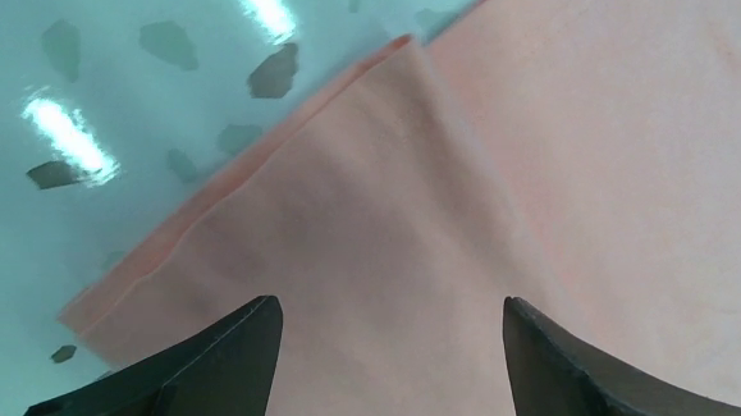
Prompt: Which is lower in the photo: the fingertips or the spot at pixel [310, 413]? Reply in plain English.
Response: The spot at pixel [310, 413] is lower in the photo.

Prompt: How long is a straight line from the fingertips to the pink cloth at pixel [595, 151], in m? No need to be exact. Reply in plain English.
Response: The gap from the gripper tips to the pink cloth at pixel [595, 151] is around 0.11 m.

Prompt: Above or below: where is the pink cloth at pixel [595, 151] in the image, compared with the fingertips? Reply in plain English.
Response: In the image, the pink cloth at pixel [595, 151] is above the fingertips.

